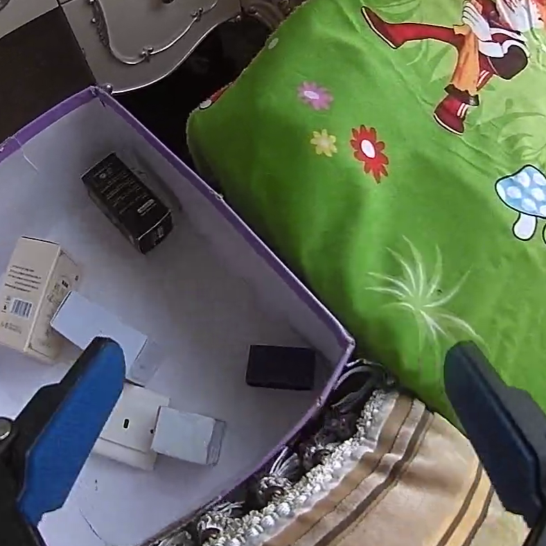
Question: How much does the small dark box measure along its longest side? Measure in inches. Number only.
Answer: 1.9

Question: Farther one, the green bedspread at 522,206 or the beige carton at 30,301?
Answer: beige carton

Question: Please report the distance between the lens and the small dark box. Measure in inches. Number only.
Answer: 11.5

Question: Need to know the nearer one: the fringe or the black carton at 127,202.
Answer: fringe

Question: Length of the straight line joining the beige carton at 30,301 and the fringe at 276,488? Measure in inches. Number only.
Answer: 9.7

